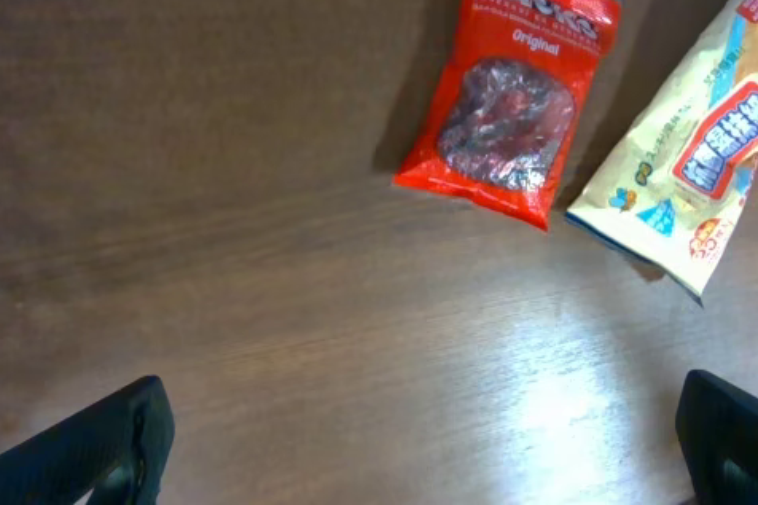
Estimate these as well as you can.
Gripper-view vertical move to the red snack bag at (539, 16) = up
fingertip plane to the red snack bag at (539, 16) (inches) = 10.3
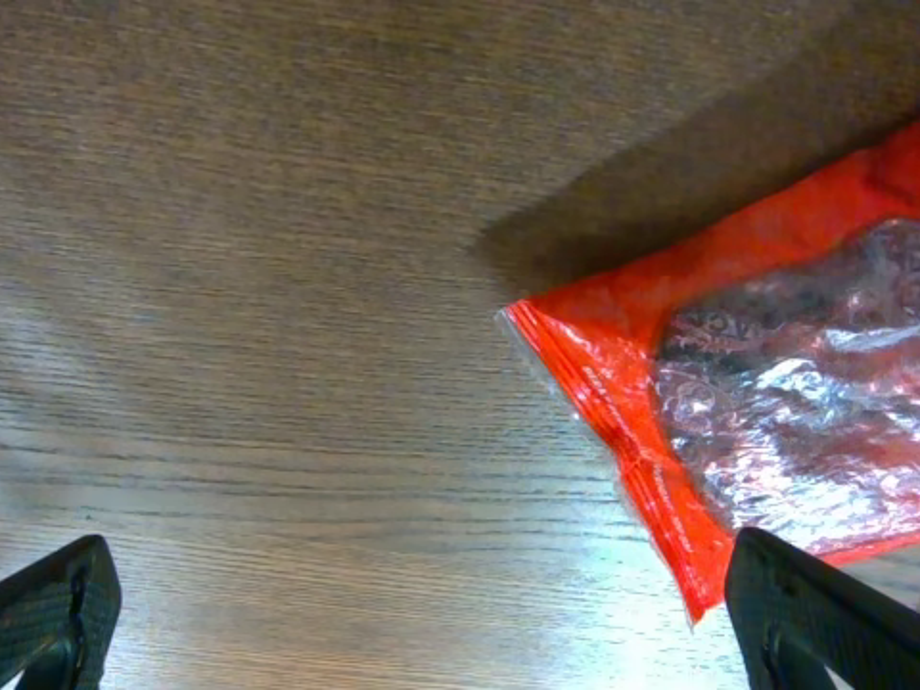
fingertip plane to the red snack bag at (794, 365) (inches) = 2.0
